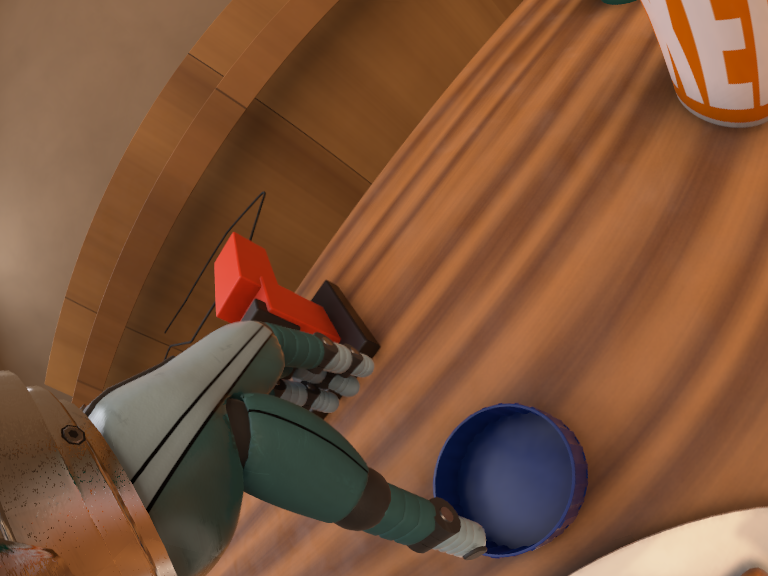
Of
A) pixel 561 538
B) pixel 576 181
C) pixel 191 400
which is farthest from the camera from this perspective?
pixel 576 181

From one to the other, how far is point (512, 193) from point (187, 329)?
1.253 meters

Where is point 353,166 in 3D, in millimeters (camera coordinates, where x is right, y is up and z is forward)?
(-104, 413, 1192)

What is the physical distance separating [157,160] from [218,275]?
2.760 ft

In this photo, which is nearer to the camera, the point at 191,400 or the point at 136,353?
the point at 191,400

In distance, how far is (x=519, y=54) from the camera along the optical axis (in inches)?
13.35

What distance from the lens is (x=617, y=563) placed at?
0.104 meters

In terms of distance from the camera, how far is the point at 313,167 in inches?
44.75

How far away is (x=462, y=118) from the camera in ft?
1.188

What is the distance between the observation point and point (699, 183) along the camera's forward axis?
15.5 centimetres

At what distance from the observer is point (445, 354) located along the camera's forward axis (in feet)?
0.818

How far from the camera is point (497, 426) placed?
0.194 meters

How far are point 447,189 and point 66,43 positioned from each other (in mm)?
1543

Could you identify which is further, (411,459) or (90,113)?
(90,113)

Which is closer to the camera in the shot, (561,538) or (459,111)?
(561,538)

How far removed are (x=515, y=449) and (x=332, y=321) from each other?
206mm

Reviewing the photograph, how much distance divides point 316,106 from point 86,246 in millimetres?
881

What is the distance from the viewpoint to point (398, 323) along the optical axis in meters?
0.298

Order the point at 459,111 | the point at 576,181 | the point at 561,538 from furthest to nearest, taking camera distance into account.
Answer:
the point at 459,111
the point at 576,181
the point at 561,538

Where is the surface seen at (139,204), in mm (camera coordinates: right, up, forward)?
(-760, 259, 938)

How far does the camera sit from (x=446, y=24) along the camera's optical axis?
3.489 ft

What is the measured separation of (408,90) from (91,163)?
48.48 inches

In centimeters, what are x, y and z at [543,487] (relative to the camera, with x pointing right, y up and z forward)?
(8.3, -10.4, 15.8)
